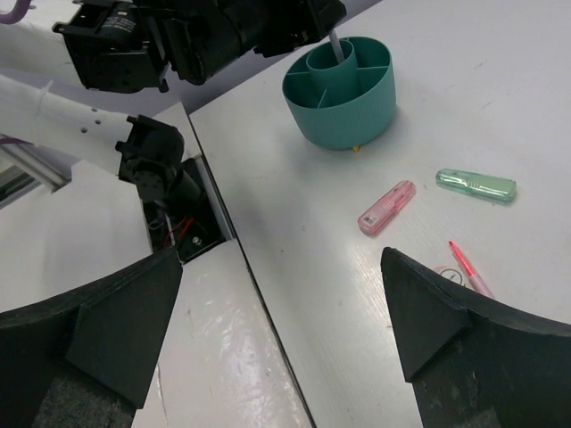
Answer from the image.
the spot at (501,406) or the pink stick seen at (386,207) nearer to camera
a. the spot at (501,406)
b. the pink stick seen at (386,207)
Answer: a. the spot at (501,406)
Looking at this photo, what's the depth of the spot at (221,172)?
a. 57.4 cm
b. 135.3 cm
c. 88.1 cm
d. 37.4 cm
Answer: a. 57.4 cm
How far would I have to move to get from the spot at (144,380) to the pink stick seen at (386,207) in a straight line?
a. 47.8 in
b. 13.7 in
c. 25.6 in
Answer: b. 13.7 in
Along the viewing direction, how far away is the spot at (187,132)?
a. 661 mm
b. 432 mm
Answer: a. 661 mm
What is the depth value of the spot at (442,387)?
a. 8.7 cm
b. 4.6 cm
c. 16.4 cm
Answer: a. 8.7 cm
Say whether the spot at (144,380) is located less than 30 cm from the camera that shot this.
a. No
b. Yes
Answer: b. Yes
